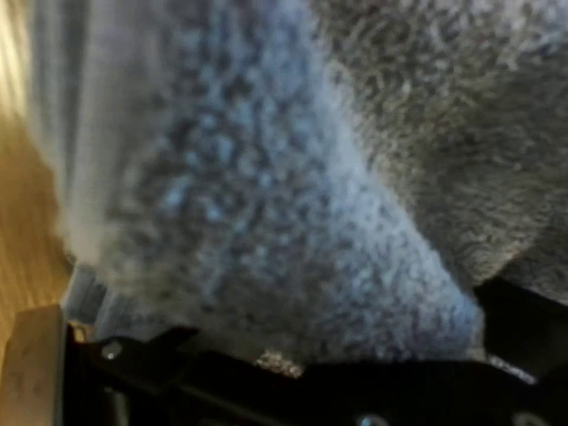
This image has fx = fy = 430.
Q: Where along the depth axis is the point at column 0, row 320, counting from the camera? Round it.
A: 16 cm
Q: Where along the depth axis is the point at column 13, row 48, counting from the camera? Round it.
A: 10 cm
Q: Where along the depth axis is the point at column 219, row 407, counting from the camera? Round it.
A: 9 cm
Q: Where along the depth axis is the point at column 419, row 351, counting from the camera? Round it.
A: 10 cm
